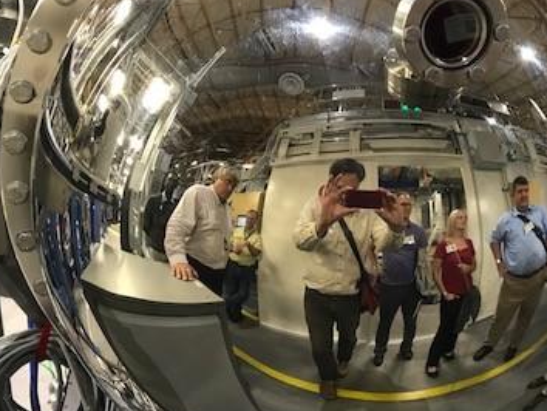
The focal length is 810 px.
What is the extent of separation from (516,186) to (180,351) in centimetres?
23

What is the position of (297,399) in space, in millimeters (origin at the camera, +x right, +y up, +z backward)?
(15, -120, -499)

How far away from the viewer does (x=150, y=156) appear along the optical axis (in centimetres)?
50

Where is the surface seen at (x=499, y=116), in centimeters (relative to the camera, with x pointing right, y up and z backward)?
(13, 5, -47)

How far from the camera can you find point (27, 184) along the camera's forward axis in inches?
24.9

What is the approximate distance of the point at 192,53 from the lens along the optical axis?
1.61ft

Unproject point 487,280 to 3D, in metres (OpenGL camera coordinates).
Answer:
(0.13, -0.04, -0.46)

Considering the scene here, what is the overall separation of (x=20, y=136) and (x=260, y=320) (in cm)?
26

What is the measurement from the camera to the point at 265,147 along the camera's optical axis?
0.46 meters

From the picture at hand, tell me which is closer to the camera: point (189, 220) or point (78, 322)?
point (189, 220)

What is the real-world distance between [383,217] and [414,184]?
0.08 feet

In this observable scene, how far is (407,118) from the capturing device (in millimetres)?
457

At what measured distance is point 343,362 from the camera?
1.57 feet

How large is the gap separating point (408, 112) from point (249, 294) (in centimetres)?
14

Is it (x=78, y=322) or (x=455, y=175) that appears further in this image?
(x=78, y=322)

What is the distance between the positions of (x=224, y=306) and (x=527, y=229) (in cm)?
19

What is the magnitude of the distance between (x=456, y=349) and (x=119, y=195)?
23cm

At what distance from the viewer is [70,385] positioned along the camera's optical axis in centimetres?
103

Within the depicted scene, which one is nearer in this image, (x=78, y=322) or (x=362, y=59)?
(x=362, y=59)

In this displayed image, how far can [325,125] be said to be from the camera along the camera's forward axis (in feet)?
1.50

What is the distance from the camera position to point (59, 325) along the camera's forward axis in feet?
2.13
